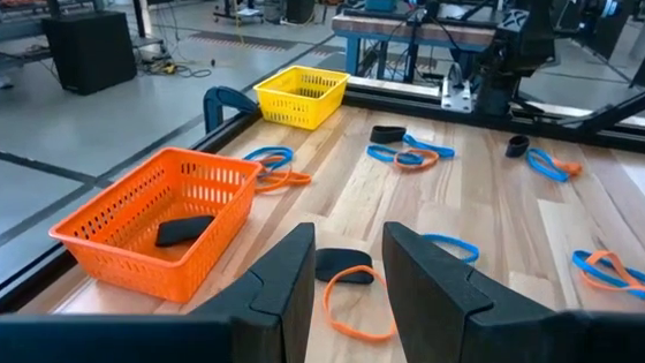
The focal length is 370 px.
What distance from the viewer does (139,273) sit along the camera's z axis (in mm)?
272

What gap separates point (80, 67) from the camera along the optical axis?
293.8cm

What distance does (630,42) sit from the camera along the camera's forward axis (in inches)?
151.92

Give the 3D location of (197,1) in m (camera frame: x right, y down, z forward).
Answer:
(-2.042, -2.937, 5.996)

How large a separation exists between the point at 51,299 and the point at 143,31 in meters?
4.800

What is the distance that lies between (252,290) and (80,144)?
107.54 inches

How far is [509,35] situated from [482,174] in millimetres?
228

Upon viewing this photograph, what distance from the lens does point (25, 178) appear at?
6.470ft

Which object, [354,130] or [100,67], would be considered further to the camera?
[100,67]

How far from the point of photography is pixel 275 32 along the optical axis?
5292mm

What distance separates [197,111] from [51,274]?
2756mm

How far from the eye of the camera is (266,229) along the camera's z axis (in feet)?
1.231

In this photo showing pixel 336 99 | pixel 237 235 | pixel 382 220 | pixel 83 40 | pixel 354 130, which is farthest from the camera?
pixel 83 40

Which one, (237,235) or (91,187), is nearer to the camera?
(237,235)

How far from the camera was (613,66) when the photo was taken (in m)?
3.822

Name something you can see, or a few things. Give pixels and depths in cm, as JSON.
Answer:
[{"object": "red-orange basket", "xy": [146, 267], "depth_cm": 26.3}]

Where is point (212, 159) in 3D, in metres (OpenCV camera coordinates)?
(-0.112, -0.022, 0.380)

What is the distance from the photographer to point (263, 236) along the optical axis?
36.6cm
